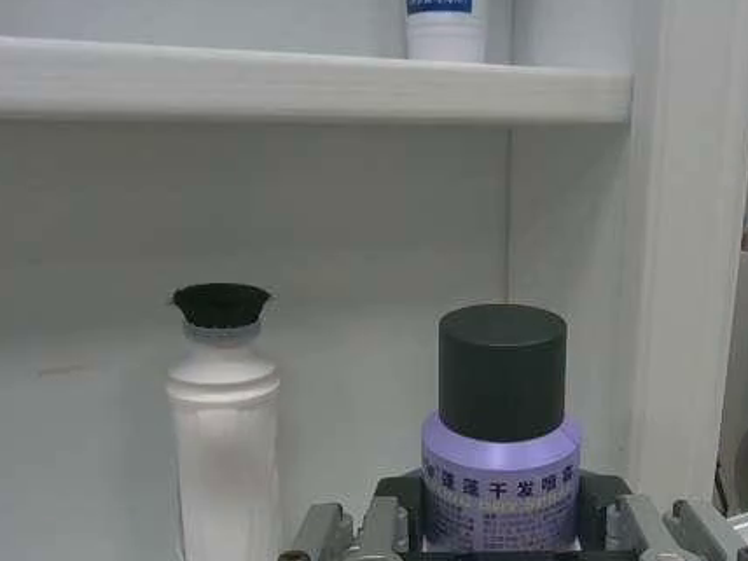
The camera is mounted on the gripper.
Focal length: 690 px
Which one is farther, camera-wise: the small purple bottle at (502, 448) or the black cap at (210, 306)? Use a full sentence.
As for the small purple bottle at (502, 448) and the black cap at (210, 306), the farther away is the black cap.
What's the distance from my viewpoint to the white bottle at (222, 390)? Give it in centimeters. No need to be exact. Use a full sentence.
Relative to the camera, the white bottle at (222, 390) sits at a depth of 25 centimeters.
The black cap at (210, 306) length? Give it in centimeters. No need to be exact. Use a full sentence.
The longest measurement of the black cap at (210, 306) is around 3 centimeters.
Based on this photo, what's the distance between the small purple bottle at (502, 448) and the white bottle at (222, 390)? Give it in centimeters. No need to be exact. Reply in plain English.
Straight-line distance, the small purple bottle at (502, 448) to the white bottle at (222, 390): 12 centimeters.
